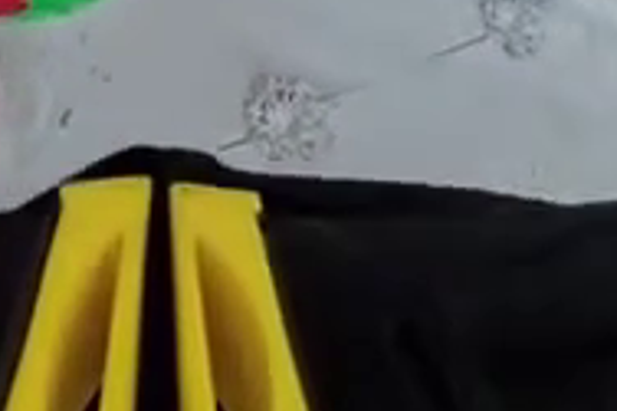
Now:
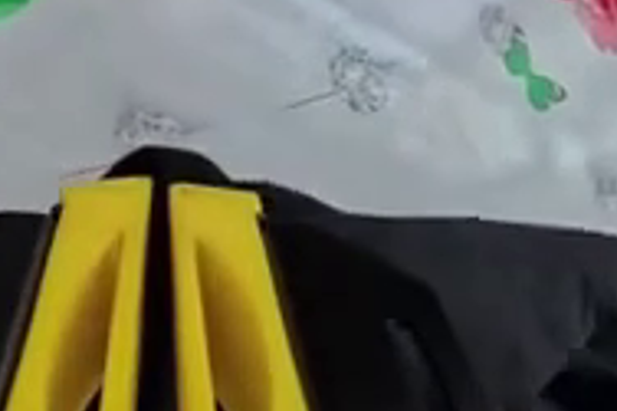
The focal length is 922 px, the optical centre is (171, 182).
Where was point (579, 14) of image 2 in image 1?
out of view
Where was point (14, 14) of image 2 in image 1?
out of view
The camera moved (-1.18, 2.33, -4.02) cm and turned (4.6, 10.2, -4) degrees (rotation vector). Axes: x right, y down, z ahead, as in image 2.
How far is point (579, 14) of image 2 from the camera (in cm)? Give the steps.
In image 1: out of view, so can't triangulate
Depth by eye ≈ 71.5 cm
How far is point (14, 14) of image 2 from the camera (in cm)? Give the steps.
In image 1: out of view, so can't triangulate
Depth by eye ≈ 45.8 cm
